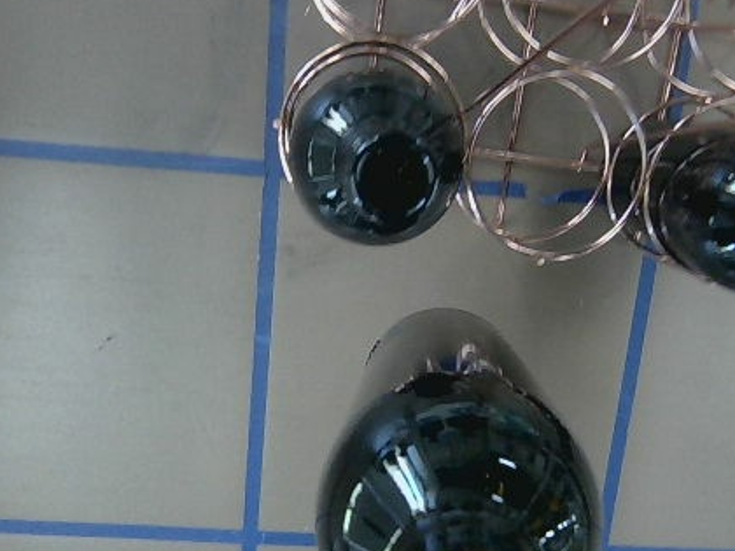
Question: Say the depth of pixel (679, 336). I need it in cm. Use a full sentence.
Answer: The distance between the camera and pixel (679, 336) comes out to 50.8 centimeters.

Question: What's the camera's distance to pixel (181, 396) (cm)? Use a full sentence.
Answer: Judging by eye, pixel (181, 396) is 51.0 centimeters from the camera.

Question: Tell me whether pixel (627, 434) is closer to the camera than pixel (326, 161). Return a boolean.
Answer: False

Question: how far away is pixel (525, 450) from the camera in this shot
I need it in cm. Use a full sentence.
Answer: The z-distance from the camera to pixel (525, 450) is 18.9 centimeters.

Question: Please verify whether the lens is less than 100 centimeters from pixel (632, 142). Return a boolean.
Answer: True

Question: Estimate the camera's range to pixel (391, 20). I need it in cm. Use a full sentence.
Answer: Pixel (391, 20) appears at a camera distance of 46.9 centimeters.

